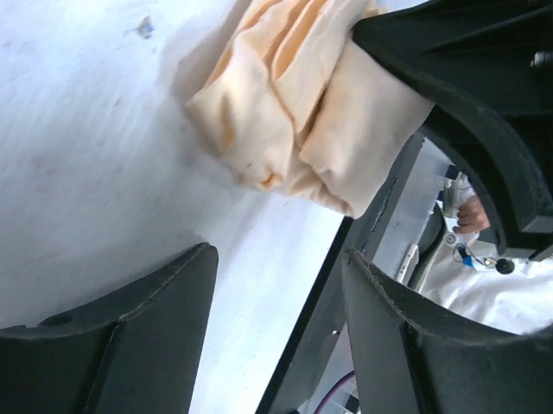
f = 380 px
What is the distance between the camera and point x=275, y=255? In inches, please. 8.3 in
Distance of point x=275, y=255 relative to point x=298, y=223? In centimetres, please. 2.5 cm
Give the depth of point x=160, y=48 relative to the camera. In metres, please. 0.101 m
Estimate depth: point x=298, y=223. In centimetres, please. 22.3 cm
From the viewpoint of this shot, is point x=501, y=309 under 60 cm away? No
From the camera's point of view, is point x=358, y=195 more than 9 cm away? Yes
